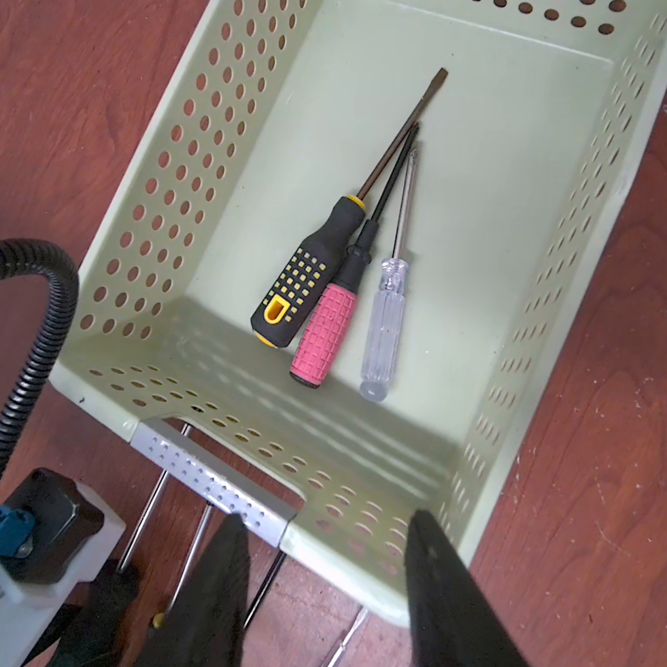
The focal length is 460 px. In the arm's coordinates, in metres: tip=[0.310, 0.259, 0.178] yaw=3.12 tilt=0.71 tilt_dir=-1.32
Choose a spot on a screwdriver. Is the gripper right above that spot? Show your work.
Screwdriver: pixel (287, 305)
Where the gripper would land: (403, 448)
Error right in the image ≈ -0.062 m
Error up in the image ≈ 0.072 m
Image right, in the arm's axes = (cos(yaw), sin(yaw)) = (cos(3.12), sin(3.12)) = (-1.000, 0.022)
Image up, in the arm's axes = (-sin(yaw), cos(yaw)) = (-0.022, -1.000)
Move = error right × image right + error up × image up = -0.062 × (-1.000, 0.022) + 0.072 × (-0.022, -1.000) = (0.060, -0.073) m
Goal = tip + move = (0.310, 0.259) + (0.060, -0.073) = (0.370, 0.186) m
Distance to move = √(0.060² + (-0.073)²) = 0.094 m
Lined up (within 0.02 m)? 0.094 ≥ 0.02, so no
